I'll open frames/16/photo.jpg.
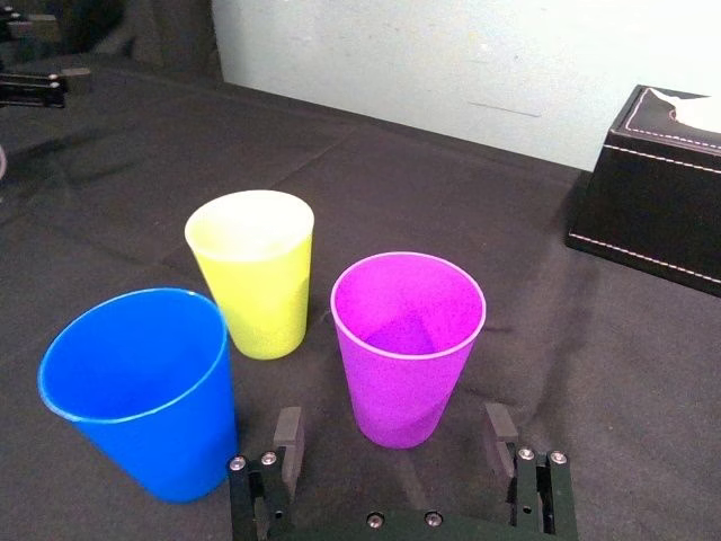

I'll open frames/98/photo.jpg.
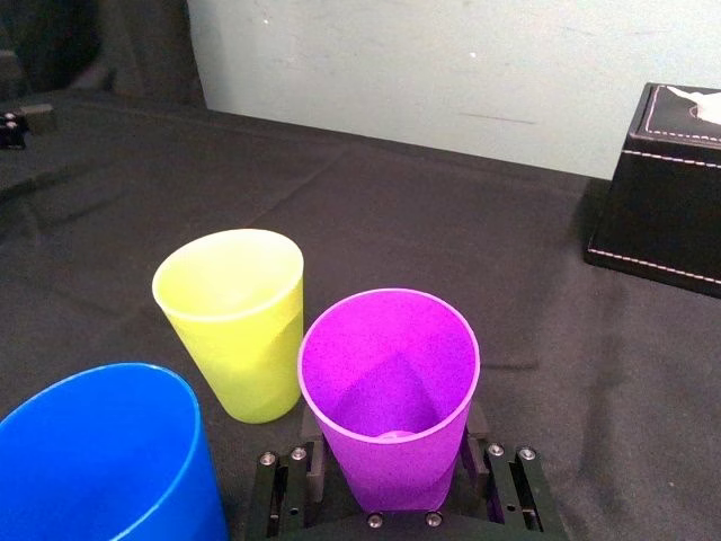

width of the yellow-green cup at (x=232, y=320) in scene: 2.2 inches
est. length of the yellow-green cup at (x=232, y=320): 3.6 inches
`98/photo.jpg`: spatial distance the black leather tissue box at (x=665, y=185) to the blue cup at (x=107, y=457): 12.7 inches
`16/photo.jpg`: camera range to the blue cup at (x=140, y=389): 8.2 inches
